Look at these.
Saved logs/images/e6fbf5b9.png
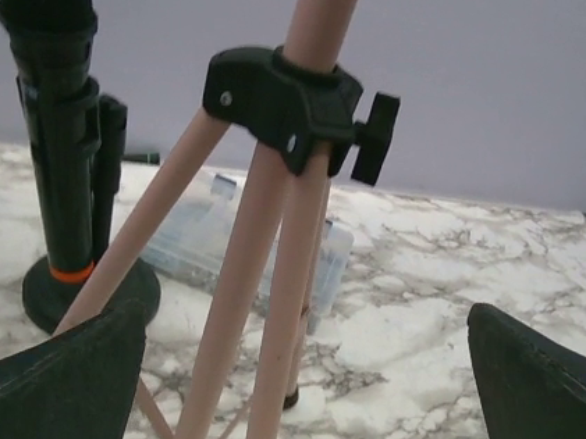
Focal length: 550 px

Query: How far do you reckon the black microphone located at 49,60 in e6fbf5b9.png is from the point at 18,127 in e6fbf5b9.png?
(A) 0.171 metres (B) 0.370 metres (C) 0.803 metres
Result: (B) 0.370 metres
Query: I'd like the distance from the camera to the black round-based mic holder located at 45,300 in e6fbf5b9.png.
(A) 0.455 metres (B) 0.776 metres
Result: (A) 0.455 metres
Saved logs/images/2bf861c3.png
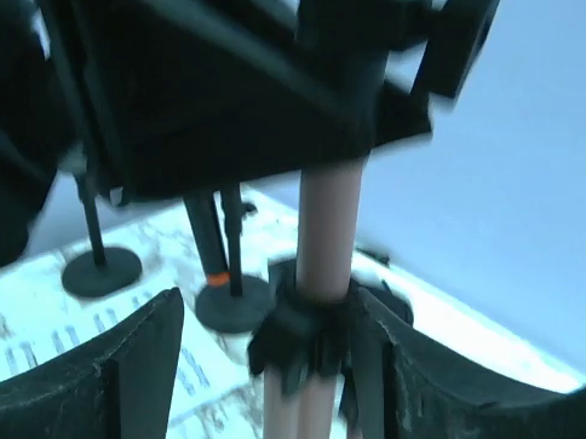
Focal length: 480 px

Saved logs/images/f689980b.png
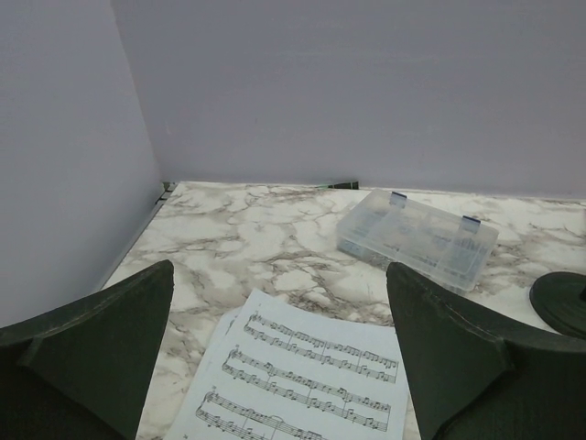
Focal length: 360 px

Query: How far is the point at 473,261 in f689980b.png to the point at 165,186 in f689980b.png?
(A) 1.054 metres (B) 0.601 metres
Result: (B) 0.601 metres
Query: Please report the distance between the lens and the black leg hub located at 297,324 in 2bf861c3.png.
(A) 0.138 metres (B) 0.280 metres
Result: (A) 0.138 metres
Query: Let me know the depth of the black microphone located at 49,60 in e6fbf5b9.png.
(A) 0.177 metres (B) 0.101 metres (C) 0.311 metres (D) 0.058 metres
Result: (C) 0.311 metres
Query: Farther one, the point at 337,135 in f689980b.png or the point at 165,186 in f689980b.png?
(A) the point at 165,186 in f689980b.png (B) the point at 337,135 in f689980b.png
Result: (A) the point at 165,186 in f689980b.png
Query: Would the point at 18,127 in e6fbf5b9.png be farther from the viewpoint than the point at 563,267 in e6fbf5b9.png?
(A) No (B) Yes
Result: (A) No
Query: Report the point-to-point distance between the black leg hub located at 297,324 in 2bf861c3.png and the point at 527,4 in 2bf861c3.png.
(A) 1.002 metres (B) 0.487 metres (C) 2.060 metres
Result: (B) 0.487 metres
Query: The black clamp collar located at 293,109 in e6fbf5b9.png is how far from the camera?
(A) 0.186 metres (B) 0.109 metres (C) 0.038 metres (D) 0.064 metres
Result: (A) 0.186 metres
